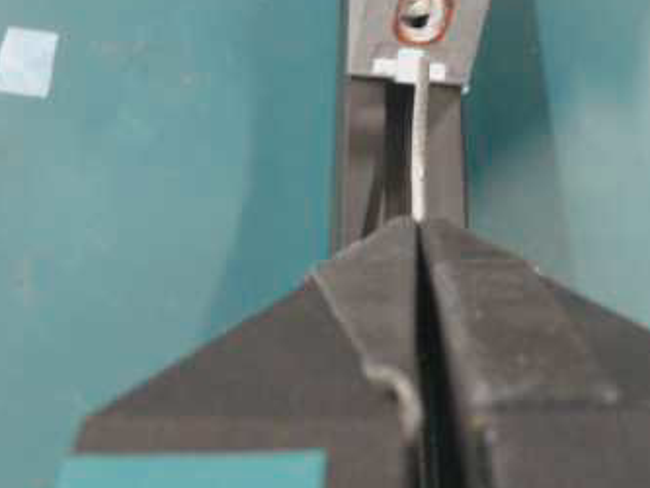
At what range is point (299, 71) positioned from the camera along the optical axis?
10.18 inches

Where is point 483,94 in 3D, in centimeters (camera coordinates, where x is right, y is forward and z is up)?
(3.3, 26.2, 3.1)

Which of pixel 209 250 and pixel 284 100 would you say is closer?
pixel 209 250

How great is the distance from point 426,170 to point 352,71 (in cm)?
2.2

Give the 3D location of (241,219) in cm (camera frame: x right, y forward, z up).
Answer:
(-1.5, 23.3, 0.4)

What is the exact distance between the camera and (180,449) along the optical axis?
0.255 feet

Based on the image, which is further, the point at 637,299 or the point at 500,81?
the point at 500,81

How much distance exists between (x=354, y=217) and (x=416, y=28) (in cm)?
3.2

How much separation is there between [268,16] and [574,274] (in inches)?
3.37

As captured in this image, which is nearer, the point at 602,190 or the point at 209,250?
the point at 209,250

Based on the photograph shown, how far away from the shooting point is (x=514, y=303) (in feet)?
0.354

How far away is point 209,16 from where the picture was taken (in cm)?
26.5

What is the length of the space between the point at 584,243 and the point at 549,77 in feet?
0.146

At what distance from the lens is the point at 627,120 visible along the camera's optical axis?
10.34 inches

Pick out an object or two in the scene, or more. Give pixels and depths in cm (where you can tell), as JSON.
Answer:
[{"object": "small white-silver block", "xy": [422, 20], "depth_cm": 19.7}, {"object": "wire", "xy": [418, 147]}]

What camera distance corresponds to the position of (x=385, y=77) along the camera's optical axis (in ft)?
0.678

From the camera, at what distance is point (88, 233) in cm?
22.7

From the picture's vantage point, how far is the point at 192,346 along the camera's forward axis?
21.5 centimetres
